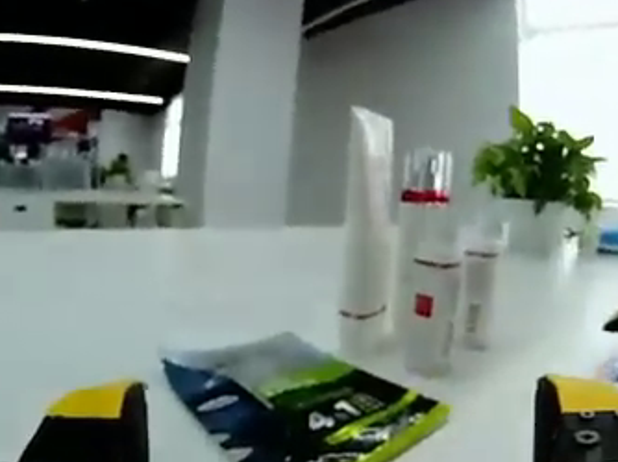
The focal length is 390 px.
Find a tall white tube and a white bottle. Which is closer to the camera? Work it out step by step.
Tall white tube: pixel (365, 230), depth ≈ 28.5 cm
White bottle: pixel (428, 261), depth ≈ 25.8 cm
Depths: 25.8 < 28.5
Closer: white bottle
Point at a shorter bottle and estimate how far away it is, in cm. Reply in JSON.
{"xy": [482, 278], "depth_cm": 30.0}
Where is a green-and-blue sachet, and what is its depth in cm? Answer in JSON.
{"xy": [306, 413], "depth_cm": 19.7}
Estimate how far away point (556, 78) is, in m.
2.11
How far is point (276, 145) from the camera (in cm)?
291.3
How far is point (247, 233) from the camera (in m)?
0.92
